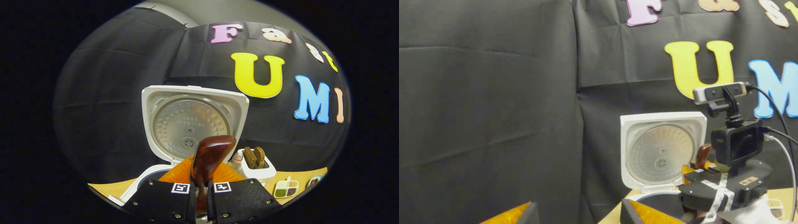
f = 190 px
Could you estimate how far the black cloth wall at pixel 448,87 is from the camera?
50.0 cm

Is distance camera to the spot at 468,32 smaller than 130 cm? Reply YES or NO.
YES

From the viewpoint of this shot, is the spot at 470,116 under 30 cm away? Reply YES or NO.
NO

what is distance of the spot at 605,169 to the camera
107.9 cm

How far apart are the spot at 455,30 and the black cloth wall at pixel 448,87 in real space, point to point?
27.9 cm

